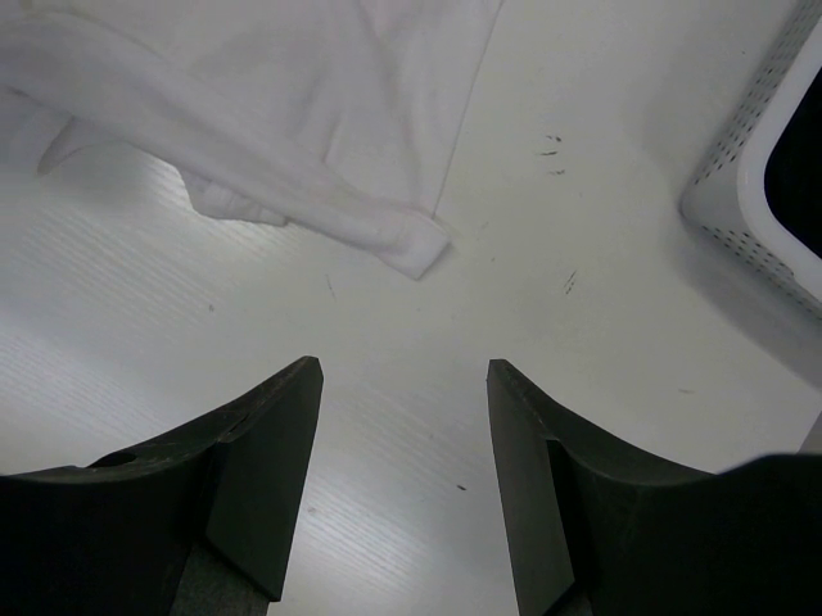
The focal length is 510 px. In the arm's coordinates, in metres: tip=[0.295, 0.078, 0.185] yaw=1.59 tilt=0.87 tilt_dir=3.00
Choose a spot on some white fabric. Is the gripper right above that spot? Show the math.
White fabric: at (306, 112)
Where the gripper would land: (366, 329)
Gap right in the picture ≈ -0.036 m
Gap up in the picture ≈ 0.134 m
Picture right, in the arm's axes = (cos(yaw), sin(yaw)) = (cos(1.59), sin(1.59)) = (-0.019, 1.000)
Picture up, in the arm's axes = (-sin(yaw), cos(yaw)) = (-1.000, -0.019)
Move = gap right · picture right + gap up · picture up = -0.036 · (-0.019, 1.000) + 0.134 · (-1.000, -0.019) = (-0.133, -0.039) m
Target = tip + move = (0.295, 0.078) + (-0.133, -0.039) = (0.162, 0.039) m
Length of the move = √((-0.133)² + (-0.039)²) = 0.139 m
Lined up (within 0.02 m)? 0.139 ≥ 0.02, so no
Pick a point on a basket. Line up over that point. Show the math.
Basket: at (766, 121)
Where the gripper would land: (366, 329)
Gap right in the picture ≈ 0.192 m
Gap up in the picture ≈ 0.108 m
Picture right, in the arm's axes = (cos(yaw), sin(yaw)) = (cos(1.59), sin(1.59)) = (-0.019, 1.000)
Picture up, in the arm's axes = (-sin(yaw), cos(yaw)) = (-1.000, -0.019)
Move = gap right · picture right + gap up · picture up = 0.192 · (-0.019, 1.000) + 0.108 · (-1.000, -0.019) = (-0.112, 0.190) m
Target = tip + move = (0.295, 0.078) + (-0.112, 0.190) = (0.183, 0.268) m
Length of the move = √((-0.112)² + 0.190²) = 0.221 m
Lined up already (within 0.02 m)? 0.221 ≥ 0.02, so no
